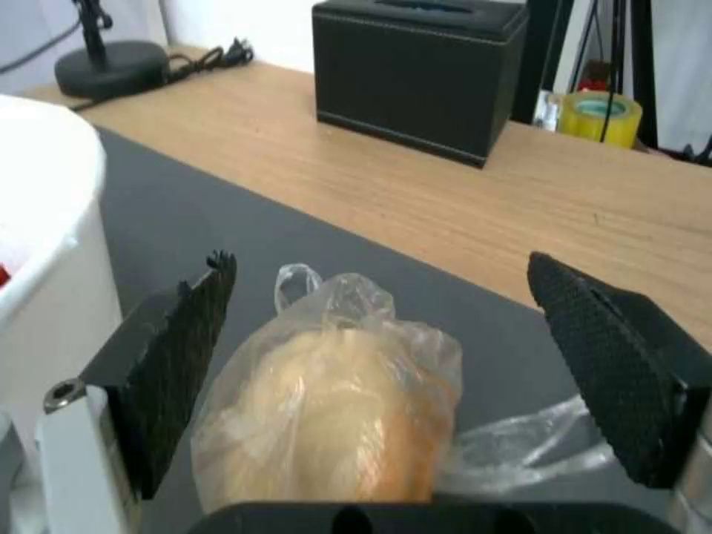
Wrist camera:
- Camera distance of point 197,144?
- That's 0.390 m.
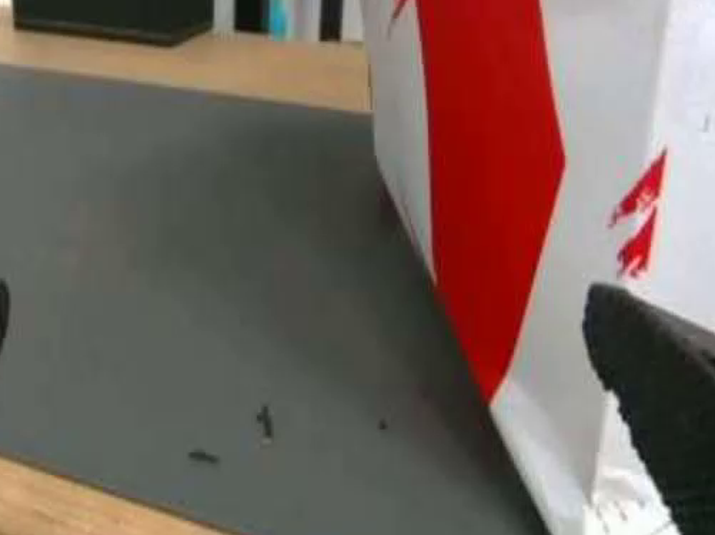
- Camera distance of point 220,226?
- That's 0.389 m.
